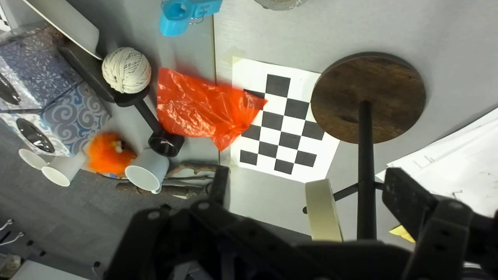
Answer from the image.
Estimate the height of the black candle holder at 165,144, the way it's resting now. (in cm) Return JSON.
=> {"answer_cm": 7.0}
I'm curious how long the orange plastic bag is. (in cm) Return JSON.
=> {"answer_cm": 18.4}
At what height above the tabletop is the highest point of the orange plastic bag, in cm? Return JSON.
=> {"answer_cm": 3.8}
